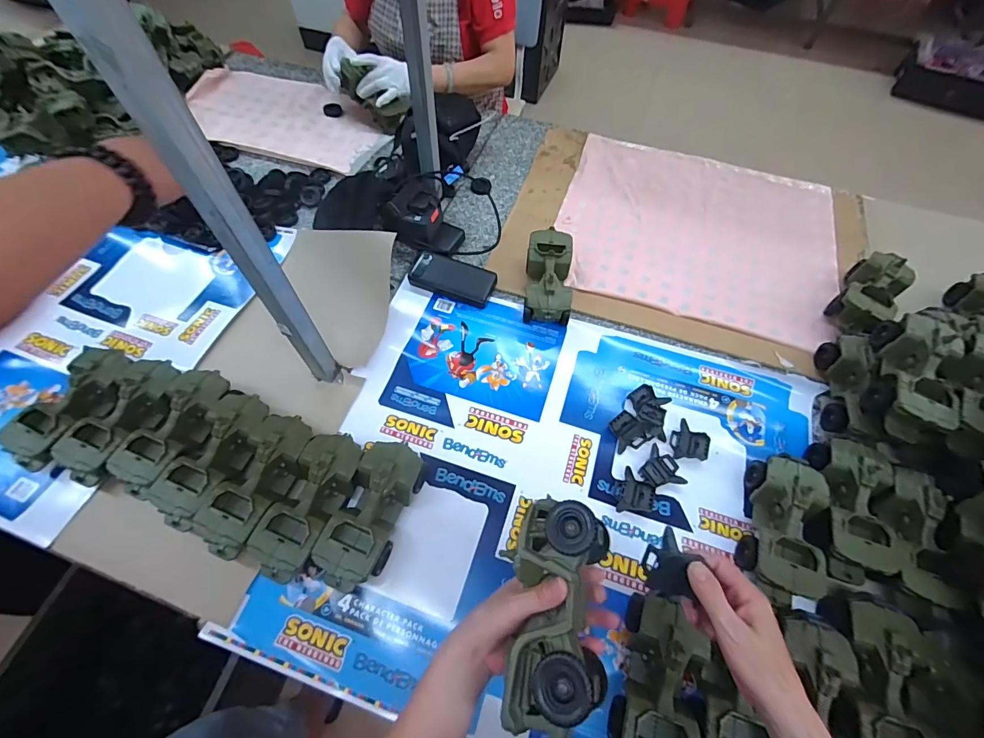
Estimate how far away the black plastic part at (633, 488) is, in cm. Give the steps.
Opposite edges: (628, 466), (628, 511)
Real size ≈ 6.6 cm
Size in pixels = 511 - 466 = 45 px
Focal length ≈ 430 px
Depth = focal length × real size / size in pixels = 430 × 6.6 / 45 = 63.1 cm
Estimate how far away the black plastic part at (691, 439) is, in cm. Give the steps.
Opposite edges: (682, 418), (682, 458)
Real size ≈ 6.2 cm
Size in pixels = 458 - 418 = 40 px
Depth = focal length × real size / size in pixels = 430 × 6.2 / 40 = 66.7 cm
